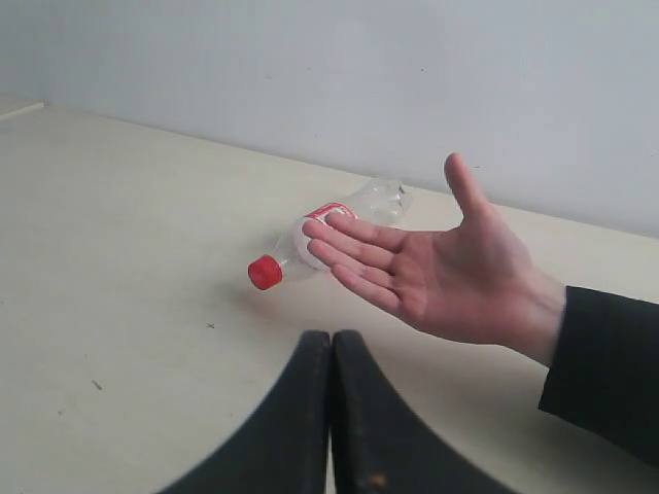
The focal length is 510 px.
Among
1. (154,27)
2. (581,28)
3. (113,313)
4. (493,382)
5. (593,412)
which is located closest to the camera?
(593,412)

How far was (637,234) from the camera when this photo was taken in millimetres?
670

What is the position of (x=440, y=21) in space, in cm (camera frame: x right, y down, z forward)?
(14.0, -25.7, 63.6)

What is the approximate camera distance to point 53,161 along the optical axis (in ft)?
2.556

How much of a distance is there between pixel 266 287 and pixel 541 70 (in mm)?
421

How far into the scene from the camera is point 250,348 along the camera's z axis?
0.458 meters

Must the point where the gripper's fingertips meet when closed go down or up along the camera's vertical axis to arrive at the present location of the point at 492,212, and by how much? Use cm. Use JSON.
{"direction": "up", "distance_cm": 4.3}

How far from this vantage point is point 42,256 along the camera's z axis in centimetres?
56.5

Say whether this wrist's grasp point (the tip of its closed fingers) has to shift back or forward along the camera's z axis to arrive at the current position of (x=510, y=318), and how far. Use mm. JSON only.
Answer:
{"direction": "forward", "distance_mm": 199}

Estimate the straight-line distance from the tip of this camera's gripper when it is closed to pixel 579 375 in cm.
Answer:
23.5

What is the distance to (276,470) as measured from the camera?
0.214 ft

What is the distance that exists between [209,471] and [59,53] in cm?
104.8

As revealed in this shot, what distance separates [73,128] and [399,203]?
23.79 inches

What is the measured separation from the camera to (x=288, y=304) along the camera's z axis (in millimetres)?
512

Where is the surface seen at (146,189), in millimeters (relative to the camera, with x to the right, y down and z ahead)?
(-252, -52, 710)

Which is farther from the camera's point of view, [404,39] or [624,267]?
[404,39]

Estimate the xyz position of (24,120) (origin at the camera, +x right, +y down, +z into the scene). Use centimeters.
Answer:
(-54.5, -19.1, 92.0)

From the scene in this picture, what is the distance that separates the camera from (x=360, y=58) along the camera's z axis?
70.2 cm

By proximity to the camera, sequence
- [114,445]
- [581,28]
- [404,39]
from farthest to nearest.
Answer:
[404,39] → [581,28] → [114,445]

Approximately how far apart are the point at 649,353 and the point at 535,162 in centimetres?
43.5

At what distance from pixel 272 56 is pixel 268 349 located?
472mm

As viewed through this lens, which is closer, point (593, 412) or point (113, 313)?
point (593, 412)

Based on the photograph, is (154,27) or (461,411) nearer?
(461,411)

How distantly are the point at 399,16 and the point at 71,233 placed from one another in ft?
1.593

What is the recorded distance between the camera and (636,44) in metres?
0.565

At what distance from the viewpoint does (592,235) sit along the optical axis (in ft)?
2.130

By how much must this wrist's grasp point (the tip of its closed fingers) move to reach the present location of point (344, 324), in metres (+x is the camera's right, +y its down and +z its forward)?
(0.014, 0.060, 0.368)
